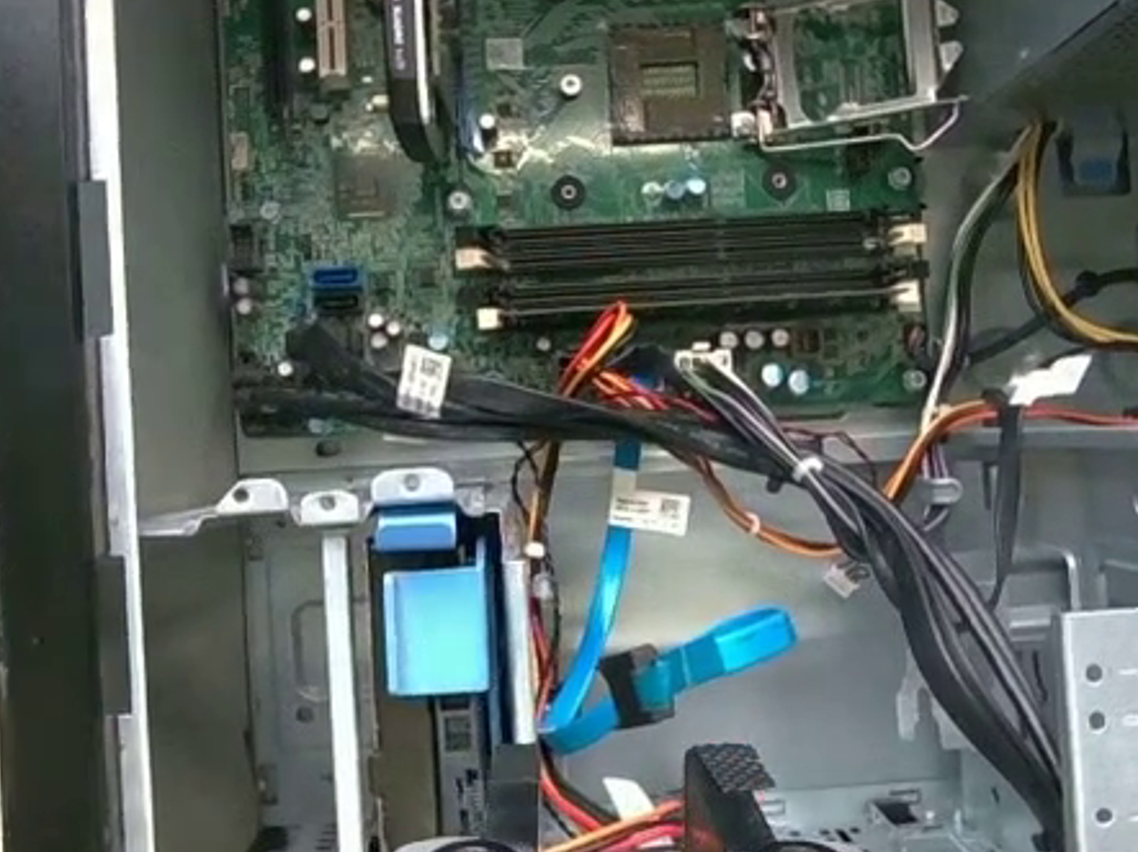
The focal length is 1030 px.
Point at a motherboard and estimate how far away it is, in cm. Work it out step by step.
Location: (572, 34)
Edges: (225, 92), (933, 92)
Apparent span = 933 - 225 = 708 px
Actual span ~ 24.2 cm
Distance = focal length * actual span / apparent span = 1030 * 24.2 / 708 = 35.2 cm
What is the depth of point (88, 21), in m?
0.207
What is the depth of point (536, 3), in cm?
36.2
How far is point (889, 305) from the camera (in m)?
0.359
